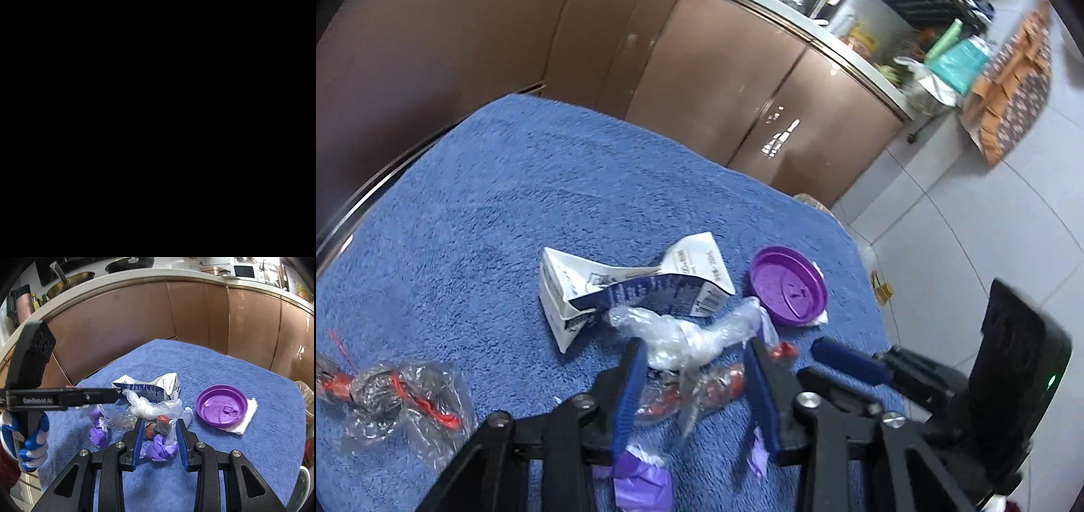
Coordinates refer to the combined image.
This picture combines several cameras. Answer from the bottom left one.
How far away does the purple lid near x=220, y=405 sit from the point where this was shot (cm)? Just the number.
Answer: 18.7
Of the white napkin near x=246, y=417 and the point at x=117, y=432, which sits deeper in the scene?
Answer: point at x=117, y=432
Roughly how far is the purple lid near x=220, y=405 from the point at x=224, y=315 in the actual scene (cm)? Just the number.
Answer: 92.7
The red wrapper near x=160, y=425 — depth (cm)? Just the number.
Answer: 14.2
